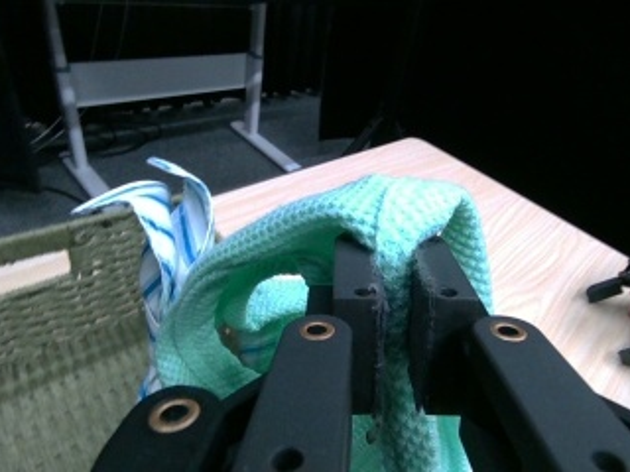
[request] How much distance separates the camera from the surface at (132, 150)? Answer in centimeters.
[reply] 189.7 centimetres
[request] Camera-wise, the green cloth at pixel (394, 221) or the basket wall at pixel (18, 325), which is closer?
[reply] the green cloth
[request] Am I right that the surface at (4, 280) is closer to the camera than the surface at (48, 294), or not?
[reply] no
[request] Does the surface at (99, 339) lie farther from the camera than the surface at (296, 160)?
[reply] no
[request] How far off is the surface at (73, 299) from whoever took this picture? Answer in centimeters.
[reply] 34.8 centimetres
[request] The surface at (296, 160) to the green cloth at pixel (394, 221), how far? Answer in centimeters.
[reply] 195.6 centimetres
